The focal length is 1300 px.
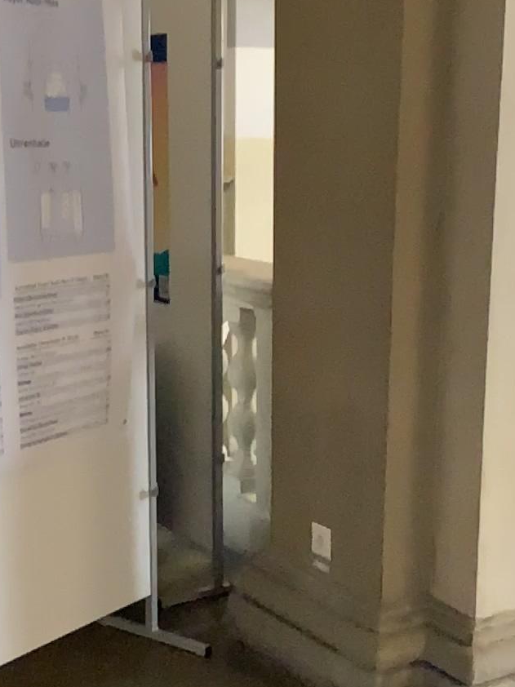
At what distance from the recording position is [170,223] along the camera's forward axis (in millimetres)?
4128

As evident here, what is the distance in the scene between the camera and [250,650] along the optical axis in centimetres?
365

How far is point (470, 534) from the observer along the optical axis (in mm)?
3199

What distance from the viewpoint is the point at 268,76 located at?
3.60 meters

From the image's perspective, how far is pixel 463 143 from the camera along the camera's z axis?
3.11 m

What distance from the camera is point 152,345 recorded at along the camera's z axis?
4188 mm

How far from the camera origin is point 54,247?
3.23 metres

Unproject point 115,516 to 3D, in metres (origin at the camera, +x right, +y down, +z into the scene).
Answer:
(-0.39, 0.48, 3.58)

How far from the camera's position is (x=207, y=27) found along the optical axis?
398 centimetres

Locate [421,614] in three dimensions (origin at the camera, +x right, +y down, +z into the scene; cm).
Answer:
(41, 68, 323)

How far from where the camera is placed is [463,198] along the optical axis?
10.3ft

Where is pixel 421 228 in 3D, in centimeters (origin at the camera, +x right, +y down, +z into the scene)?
(40, -28, 316)
